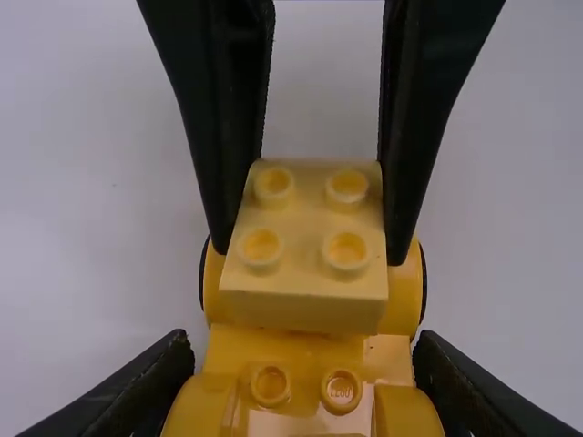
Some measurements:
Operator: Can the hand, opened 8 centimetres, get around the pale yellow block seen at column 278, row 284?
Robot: yes
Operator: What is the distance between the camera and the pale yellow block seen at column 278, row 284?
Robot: roughly 7.2 centimetres
